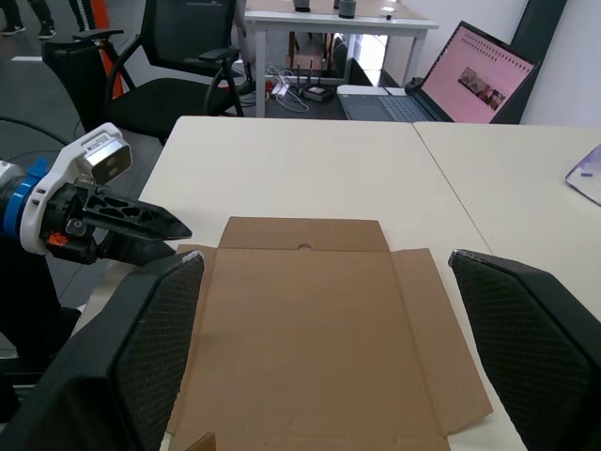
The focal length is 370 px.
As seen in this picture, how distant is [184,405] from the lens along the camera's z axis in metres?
0.258

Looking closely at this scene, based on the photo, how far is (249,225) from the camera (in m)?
0.411

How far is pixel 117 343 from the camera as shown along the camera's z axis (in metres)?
0.058

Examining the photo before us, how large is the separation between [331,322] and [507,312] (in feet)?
0.826

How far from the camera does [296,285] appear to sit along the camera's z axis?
350 millimetres

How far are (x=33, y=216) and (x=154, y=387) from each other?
0.889 ft

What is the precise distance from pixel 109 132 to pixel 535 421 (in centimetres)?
36.4

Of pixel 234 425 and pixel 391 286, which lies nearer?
pixel 234 425

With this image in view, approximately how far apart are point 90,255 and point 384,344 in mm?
252

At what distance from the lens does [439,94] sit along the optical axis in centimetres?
106.7

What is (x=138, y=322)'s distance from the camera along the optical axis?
0.207 ft

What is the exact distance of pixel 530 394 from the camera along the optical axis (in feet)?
0.230

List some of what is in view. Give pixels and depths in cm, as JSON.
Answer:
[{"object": "lid", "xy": [311, 329], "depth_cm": 31.4}]

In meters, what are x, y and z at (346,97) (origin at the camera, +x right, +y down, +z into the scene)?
(0.145, -0.402, 1.144)

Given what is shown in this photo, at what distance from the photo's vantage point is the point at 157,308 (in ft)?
0.231

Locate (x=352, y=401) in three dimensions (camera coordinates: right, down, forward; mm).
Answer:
(39, 127, 267)

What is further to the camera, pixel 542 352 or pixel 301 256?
pixel 301 256

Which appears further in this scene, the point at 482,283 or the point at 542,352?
the point at 482,283
